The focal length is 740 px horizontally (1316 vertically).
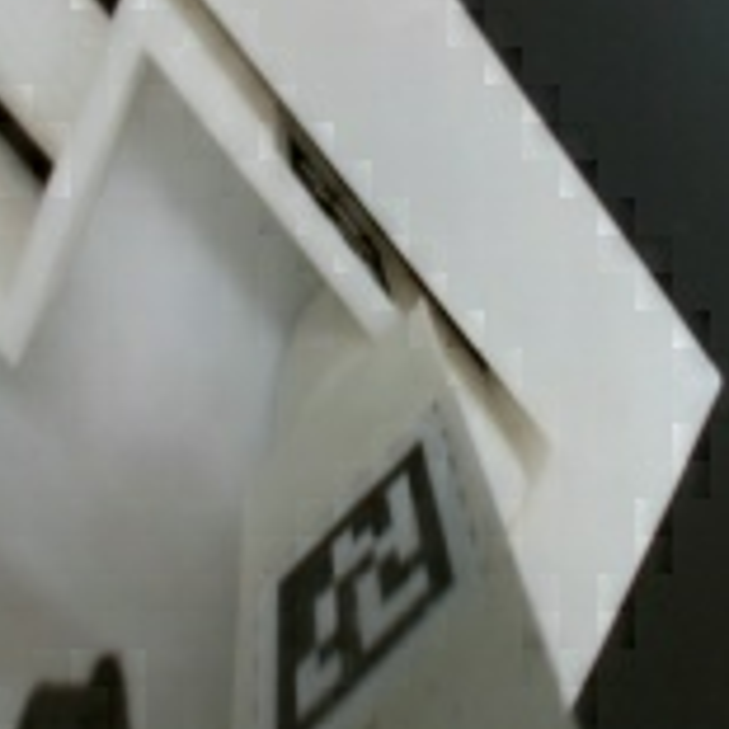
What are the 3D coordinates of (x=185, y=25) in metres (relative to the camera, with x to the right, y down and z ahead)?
(-0.023, -0.025, 0.097)

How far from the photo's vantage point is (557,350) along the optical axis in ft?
0.361

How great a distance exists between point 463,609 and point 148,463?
0.267ft

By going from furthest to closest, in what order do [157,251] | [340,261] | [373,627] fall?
[157,251] → [340,261] → [373,627]

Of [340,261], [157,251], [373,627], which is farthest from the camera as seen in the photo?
[157,251]

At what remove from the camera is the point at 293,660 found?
81 millimetres

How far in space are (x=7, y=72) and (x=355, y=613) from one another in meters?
0.067

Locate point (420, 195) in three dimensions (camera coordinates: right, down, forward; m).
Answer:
(0.008, -0.013, 0.103)

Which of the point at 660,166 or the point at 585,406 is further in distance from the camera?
the point at 660,166

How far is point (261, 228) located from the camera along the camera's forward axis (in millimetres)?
129

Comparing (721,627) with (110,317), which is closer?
(110,317)

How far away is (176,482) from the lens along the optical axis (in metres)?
0.136

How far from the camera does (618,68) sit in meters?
0.132

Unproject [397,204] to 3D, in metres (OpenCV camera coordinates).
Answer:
(0.005, -0.013, 0.103)

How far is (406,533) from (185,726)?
8.1 cm

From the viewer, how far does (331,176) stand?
0.354ft

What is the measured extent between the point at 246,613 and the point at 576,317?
2.09 inches

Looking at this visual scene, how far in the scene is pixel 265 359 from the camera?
13.3 cm

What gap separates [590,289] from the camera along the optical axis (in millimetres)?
109

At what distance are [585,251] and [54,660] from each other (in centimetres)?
10.3

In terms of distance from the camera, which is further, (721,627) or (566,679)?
(721,627)

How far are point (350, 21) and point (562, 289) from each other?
3.8 cm

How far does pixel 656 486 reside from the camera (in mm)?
117
